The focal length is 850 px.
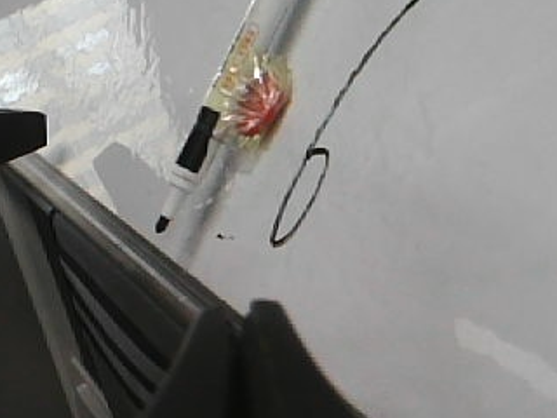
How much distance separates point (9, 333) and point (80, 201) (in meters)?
0.750

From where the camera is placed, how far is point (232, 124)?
369mm

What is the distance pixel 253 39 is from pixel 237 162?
56 mm

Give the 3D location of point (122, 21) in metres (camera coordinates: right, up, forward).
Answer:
(-0.100, 0.119, 0.533)

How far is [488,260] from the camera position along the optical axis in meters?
0.259

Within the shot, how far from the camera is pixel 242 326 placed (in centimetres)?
10.8

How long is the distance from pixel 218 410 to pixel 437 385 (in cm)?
18.5

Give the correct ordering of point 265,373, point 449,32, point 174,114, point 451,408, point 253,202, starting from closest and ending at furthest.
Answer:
point 265,373, point 451,408, point 449,32, point 253,202, point 174,114

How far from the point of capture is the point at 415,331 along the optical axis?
0.898 ft

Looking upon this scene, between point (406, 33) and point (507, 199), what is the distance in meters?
0.087

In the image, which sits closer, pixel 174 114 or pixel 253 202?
pixel 253 202

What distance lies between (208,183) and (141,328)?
0.091m

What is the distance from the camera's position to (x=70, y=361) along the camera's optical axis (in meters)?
1.029

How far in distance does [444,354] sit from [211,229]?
148mm

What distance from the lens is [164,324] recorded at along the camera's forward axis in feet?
1.287

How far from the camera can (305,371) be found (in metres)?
0.094

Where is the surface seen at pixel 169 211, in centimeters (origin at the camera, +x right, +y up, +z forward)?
(-4.9, -0.1, 38.2)

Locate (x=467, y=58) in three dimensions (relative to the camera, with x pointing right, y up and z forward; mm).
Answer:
(64, 51, 290)

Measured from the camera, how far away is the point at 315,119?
346 mm

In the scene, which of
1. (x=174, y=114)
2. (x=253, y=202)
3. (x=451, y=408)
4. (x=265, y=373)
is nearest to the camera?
(x=265, y=373)

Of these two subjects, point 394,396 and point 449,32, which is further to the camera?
point 449,32

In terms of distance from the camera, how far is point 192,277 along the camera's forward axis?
1.262 feet

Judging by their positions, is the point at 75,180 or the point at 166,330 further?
the point at 75,180
